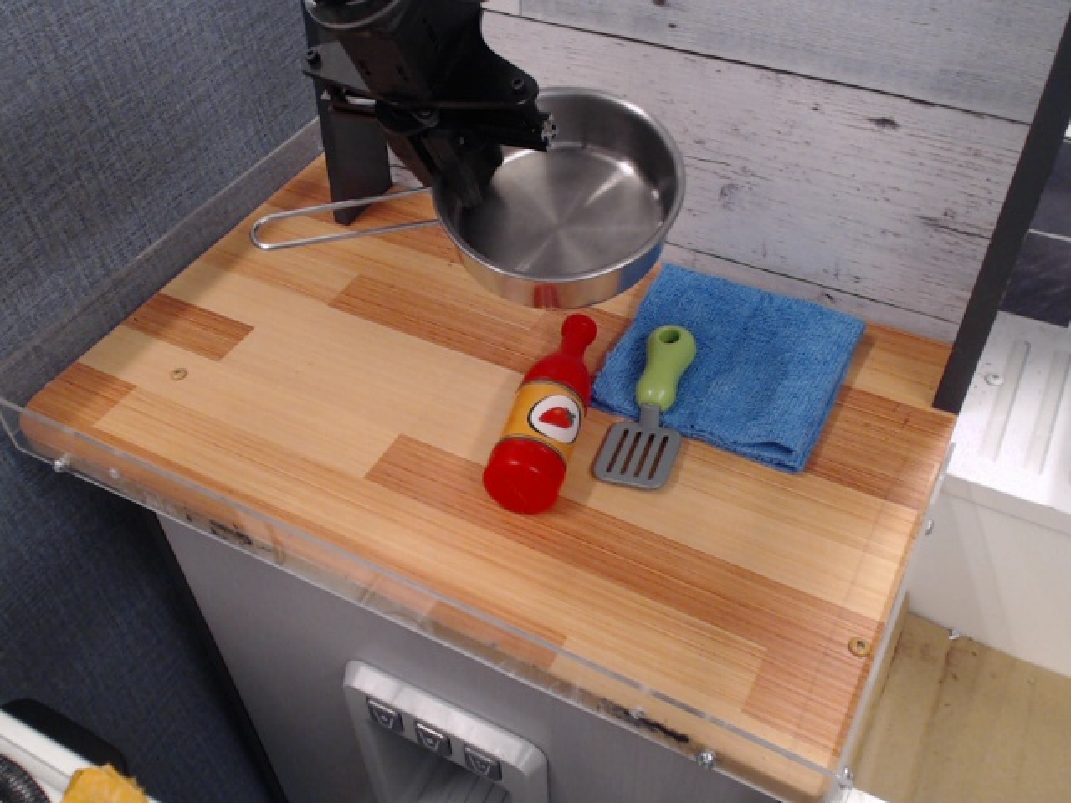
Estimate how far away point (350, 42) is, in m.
0.36
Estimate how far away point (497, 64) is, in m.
0.37
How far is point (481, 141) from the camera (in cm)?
39.6
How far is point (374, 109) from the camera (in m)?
0.40
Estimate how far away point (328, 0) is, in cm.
33.5
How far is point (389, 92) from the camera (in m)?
0.38
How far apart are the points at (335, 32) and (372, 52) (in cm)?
2.1
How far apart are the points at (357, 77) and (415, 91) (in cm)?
3.2
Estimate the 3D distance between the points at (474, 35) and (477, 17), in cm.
0.9
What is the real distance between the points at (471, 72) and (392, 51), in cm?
3.3
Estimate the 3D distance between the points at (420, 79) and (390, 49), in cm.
1.7
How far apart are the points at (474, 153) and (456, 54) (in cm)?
3.7
